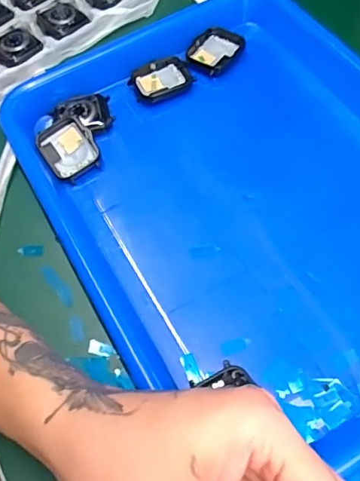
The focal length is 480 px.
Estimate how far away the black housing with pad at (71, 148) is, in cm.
36.0
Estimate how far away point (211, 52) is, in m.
0.395
